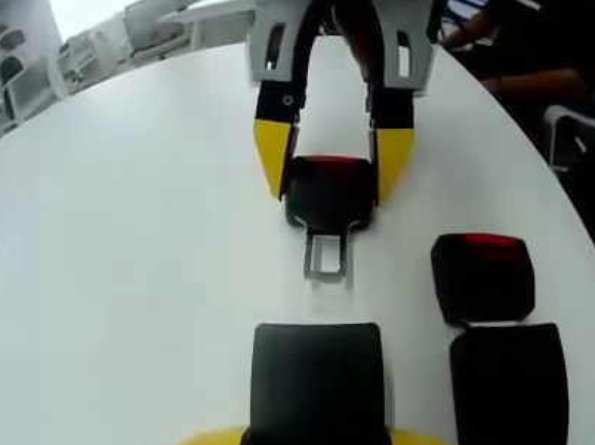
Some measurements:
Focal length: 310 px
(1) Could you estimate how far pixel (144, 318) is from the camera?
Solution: 15.4 centimetres
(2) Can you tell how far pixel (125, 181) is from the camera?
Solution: 24.1 centimetres
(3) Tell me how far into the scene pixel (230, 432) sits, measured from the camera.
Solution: 8.8 centimetres
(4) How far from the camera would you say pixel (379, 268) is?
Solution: 16.4 centimetres
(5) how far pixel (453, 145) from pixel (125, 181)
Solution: 28.0 centimetres
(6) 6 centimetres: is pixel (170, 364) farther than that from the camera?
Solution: yes
